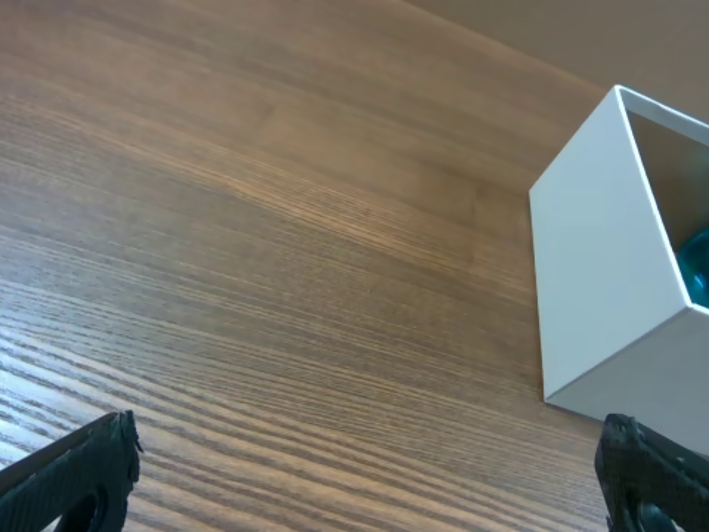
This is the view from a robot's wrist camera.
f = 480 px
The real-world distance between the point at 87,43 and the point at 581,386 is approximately 38 cm.
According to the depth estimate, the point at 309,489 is 20 cm from the camera.
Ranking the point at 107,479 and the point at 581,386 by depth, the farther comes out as the point at 581,386.
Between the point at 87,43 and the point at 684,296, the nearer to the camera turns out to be the point at 684,296.
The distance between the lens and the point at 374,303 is 27 cm.
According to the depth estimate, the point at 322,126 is 35 cm from the camera.
